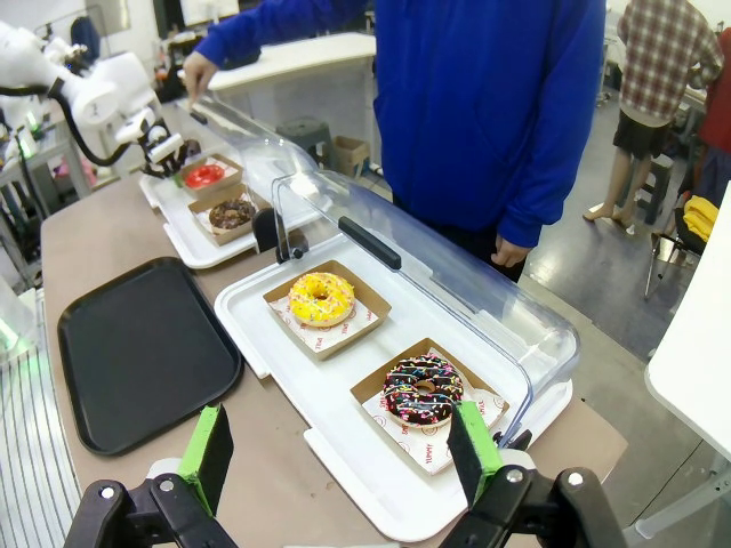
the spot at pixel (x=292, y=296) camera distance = 585 millimeters
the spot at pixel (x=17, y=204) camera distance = 1821 millimeters
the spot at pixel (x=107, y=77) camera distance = 630 millimeters
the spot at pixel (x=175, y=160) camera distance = 846 millimeters
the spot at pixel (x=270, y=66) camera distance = 1682 millimeters
